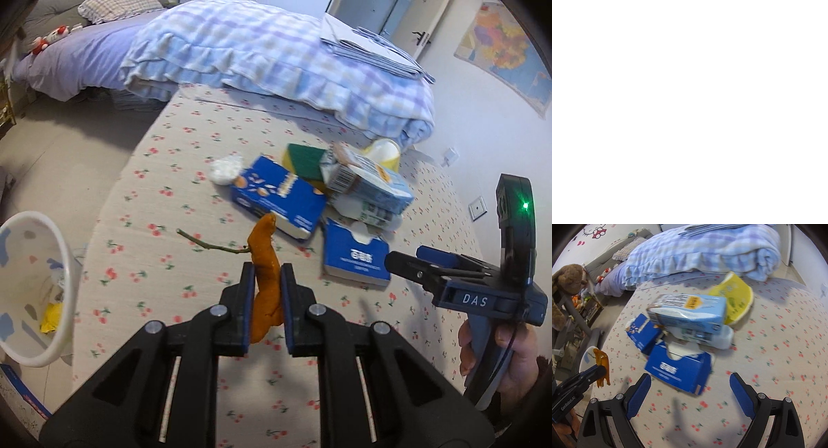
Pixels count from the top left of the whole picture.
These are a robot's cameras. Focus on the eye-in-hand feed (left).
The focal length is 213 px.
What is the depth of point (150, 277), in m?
0.157
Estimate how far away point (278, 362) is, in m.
0.148
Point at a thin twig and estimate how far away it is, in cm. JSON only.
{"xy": [210, 246], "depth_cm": 18.8}
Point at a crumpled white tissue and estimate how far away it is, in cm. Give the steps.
Pixel: (226, 169)
Edge pixels: (208, 177), (244, 165)
Span in the image = √((244 − 208)² + (177 − 165)²) = 38 px
Physical span ≈ 4.1 cm
Distance from the camera = focal length × physical span / span in the image = 213 × 4.1 / 38 = 23.0 cm
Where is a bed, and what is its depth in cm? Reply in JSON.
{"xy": [155, 192], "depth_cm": 20.0}
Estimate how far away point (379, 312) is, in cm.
19.8
